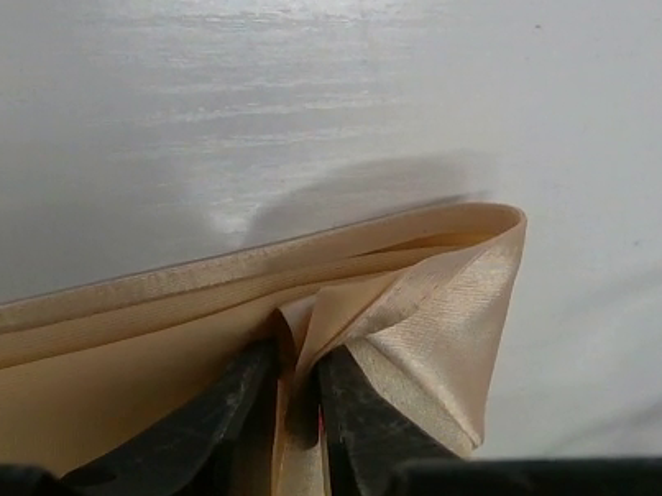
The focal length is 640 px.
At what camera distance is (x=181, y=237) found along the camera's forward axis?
0.13 meters

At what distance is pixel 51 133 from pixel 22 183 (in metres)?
0.01

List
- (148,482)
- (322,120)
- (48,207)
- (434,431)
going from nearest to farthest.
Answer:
1. (148,482)
2. (48,207)
3. (322,120)
4. (434,431)

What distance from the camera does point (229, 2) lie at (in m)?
0.12

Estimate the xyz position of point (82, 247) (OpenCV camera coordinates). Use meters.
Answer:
(-0.048, 0.000, 0.124)

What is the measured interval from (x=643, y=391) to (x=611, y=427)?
0.73 inches

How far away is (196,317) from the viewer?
0.460 feet

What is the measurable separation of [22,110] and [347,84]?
0.211 feet

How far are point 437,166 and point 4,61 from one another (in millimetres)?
96

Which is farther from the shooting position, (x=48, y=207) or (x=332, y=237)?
(x=332, y=237)

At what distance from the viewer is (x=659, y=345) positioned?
238 mm

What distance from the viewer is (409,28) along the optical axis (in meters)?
0.14

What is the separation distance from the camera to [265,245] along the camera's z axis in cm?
14.3

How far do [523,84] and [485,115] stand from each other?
0.042 feet

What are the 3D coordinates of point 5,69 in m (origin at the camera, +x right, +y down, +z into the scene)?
(-0.055, -0.030, 0.108)

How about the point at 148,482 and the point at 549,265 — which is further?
the point at 549,265

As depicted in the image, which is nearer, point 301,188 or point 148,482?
point 148,482

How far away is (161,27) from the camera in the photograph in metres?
0.12

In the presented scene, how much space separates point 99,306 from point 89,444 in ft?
0.11

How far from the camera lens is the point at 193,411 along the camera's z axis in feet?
0.32

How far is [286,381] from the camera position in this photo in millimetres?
149

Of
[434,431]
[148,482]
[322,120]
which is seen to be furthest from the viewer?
[434,431]

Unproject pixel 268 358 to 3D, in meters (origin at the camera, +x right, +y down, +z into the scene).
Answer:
(-0.013, 0.023, 0.131)
